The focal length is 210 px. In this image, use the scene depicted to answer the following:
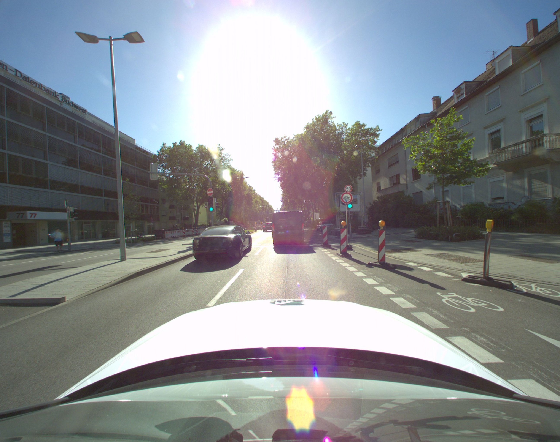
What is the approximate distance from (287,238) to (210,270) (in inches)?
255

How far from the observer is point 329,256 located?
864 centimetres

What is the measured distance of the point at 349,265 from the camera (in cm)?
679

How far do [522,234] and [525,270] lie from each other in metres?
9.42

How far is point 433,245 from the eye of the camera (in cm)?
1017

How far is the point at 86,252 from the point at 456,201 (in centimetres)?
3115

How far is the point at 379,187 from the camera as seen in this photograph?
38731mm

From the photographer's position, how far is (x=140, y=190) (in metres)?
40.1

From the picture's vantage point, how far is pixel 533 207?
1309 cm

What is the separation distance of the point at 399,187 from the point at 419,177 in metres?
2.66

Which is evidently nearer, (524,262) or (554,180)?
(524,262)

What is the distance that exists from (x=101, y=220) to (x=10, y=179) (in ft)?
39.0

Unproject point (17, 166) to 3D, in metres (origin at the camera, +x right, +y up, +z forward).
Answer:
(-30.71, 6.04, 24.16)

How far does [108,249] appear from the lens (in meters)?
15.9

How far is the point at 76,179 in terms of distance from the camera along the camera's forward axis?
27497mm

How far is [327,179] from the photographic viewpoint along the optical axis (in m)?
31.5

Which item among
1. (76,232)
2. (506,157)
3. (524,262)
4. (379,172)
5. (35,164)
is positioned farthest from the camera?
(379,172)

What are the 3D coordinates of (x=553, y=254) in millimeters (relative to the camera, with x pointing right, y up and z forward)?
(9193, -1164, 7138)

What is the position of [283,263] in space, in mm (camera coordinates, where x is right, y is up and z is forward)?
(-10, -1534, 7443)

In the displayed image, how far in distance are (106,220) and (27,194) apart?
33.6ft

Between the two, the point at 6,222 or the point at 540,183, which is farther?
the point at 6,222

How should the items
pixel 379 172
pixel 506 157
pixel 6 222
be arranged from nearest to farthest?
pixel 506 157, pixel 6 222, pixel 379 172

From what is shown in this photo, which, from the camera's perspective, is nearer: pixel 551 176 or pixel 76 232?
pixel 551 176
